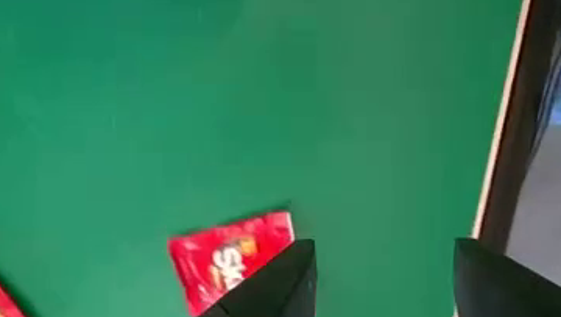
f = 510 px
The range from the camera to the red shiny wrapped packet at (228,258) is 29.9 cm.
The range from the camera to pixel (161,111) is 28.9 cm.
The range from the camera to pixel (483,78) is 29.5 cm.
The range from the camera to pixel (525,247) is 117.4 cm.
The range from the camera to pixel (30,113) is 28.5 cm.
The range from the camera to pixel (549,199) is 115.4 cm.
